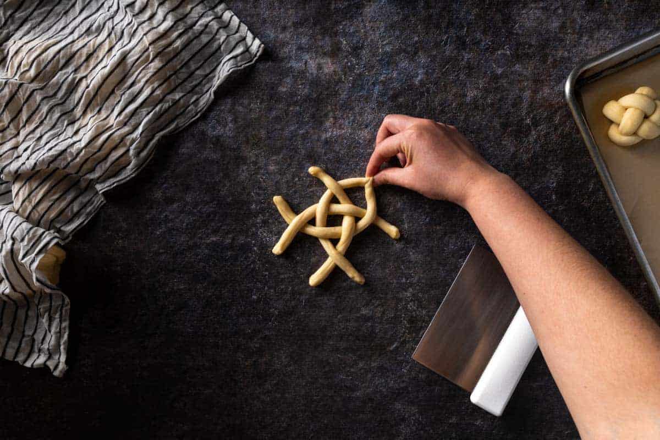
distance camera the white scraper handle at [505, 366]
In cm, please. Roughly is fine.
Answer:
about 67 cm
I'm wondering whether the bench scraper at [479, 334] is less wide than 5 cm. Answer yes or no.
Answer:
no
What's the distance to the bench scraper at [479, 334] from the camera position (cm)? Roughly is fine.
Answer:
about 68 cm
